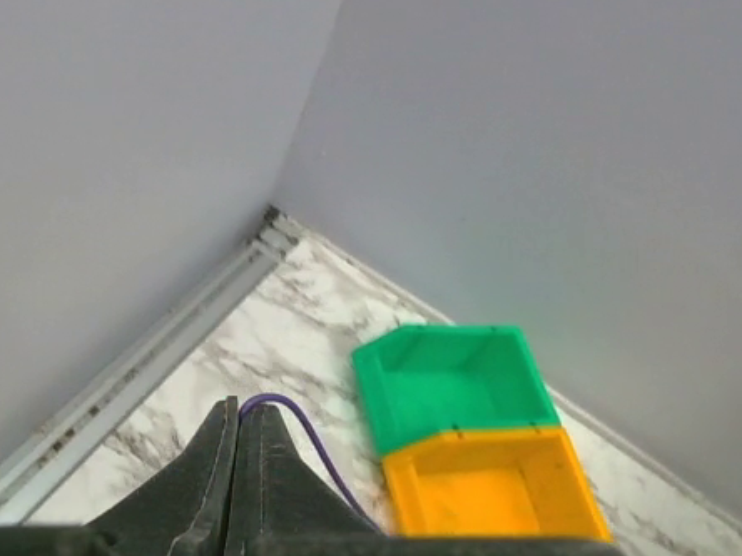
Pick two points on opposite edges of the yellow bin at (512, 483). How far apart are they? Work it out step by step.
Real size ≈ 18.8 cm
Opposite edges: (388, 479), (588, 484)
Apparent size = √((588 − 388)² + (484 − 479)²) = 200 px
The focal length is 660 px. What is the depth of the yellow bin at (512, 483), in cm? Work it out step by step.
Depth = focal length × real size / apparent size = 660 × 18.8 / 200 = 62.0 cm
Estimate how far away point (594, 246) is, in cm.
65.5
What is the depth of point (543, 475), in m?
0.654
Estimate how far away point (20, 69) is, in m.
0.322
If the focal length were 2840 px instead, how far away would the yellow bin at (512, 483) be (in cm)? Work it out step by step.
Depth = focal length × real size / apparent size = 2840 × 18.8 / 200 = 267.0 cm
